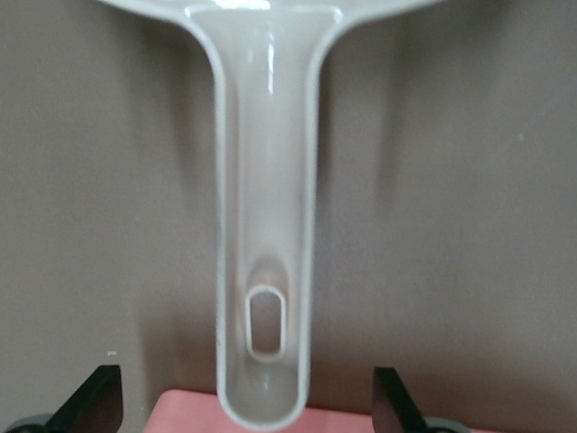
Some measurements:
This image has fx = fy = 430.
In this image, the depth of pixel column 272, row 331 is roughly 25 cm.
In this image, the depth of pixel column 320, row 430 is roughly 26 cm.
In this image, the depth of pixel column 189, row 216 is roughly 22 cm.
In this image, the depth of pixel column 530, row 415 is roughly 27 cm.
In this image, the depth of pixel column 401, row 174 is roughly 20 cm.
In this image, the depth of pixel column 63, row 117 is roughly 20 cm.
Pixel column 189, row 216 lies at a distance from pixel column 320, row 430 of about 15 cm.
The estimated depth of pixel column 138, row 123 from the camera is 20 cm.
